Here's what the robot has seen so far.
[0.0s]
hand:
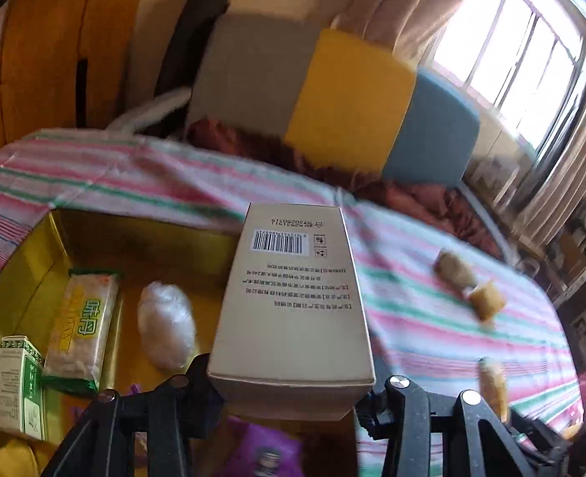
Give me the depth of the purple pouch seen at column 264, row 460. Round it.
0.10 m

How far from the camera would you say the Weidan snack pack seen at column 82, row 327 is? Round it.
0.13 m

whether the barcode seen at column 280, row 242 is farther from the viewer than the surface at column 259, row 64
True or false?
False

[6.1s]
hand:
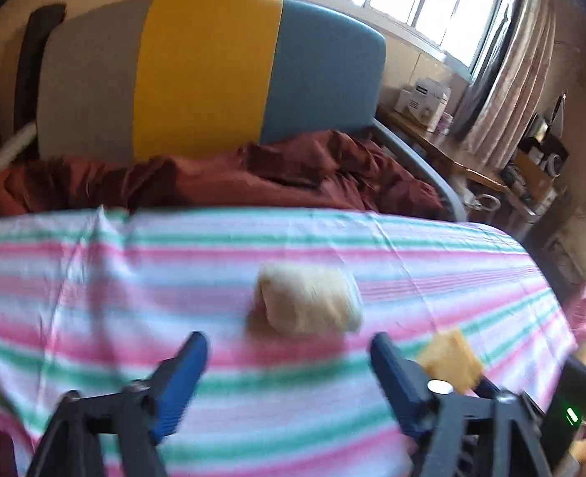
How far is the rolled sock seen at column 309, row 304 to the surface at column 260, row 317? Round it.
0.04 m

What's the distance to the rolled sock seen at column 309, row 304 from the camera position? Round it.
0.17 m

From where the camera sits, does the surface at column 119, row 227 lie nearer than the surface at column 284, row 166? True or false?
True

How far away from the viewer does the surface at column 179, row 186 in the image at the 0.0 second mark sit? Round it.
0.30 m

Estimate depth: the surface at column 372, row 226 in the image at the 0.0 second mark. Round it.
0.36 m

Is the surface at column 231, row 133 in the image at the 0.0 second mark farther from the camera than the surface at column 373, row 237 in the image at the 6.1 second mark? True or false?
True

